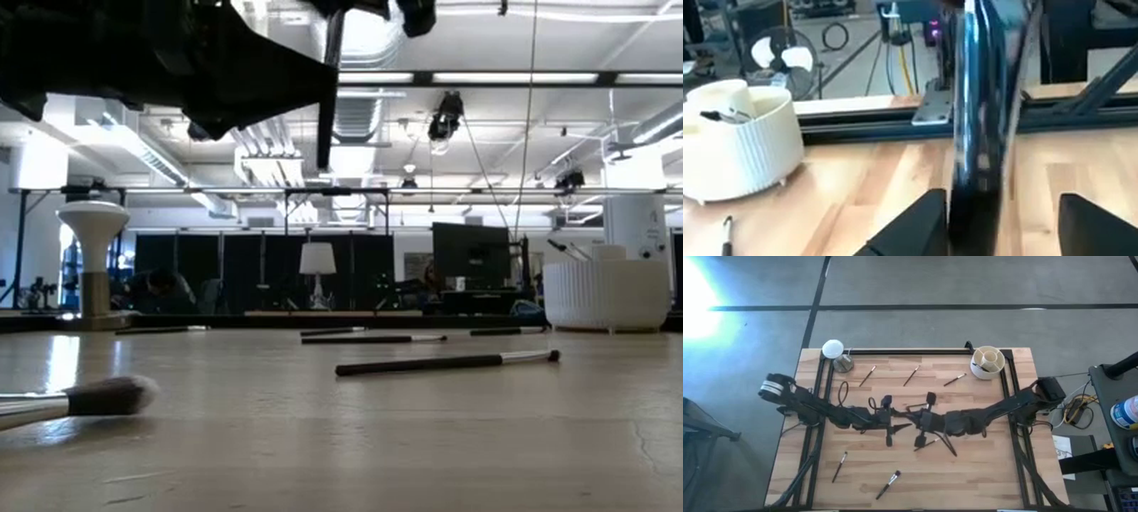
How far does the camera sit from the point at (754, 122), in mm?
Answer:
496
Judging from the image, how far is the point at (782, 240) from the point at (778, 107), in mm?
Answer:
154
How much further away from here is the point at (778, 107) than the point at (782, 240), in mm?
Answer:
79
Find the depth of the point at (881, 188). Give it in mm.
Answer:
501
